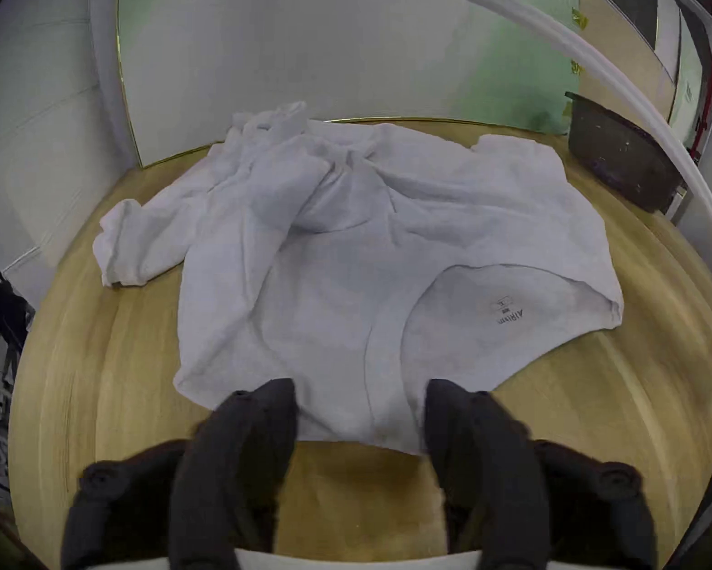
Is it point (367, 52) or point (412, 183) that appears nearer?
point (412, 183)

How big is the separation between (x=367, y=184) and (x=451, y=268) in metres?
0.10

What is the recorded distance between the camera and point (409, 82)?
41.5 centimetres

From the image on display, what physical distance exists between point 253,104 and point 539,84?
76.3 centimetres

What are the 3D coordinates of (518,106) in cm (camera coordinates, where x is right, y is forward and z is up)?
(44.8, 50.5, 48.7)

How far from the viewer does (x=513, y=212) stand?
0.657 feet

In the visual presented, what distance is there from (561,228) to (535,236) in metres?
0.04

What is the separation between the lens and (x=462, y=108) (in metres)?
0.48

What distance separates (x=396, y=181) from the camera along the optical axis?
0.21 metres

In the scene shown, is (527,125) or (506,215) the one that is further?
(527,125)

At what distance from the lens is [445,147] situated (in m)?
0.28

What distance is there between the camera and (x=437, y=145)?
0.911 ft

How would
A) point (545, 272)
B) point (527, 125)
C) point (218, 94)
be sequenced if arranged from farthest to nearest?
point (527, 125), point (218, 94), point (545, 272)

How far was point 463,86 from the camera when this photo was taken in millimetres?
444

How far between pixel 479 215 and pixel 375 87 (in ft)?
1.29

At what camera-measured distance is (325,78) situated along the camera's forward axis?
1.216ft

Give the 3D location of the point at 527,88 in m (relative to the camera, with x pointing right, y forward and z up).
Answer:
(0.473, 0.467, 0.539)

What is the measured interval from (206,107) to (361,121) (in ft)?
0.95

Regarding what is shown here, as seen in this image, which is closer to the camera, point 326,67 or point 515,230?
point 515,230

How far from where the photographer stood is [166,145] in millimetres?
345

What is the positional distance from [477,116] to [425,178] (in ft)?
1.61

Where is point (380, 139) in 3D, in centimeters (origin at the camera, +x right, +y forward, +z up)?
(2.9, 27.4, 17.1)

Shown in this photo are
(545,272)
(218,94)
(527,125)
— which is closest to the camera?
(545,272)
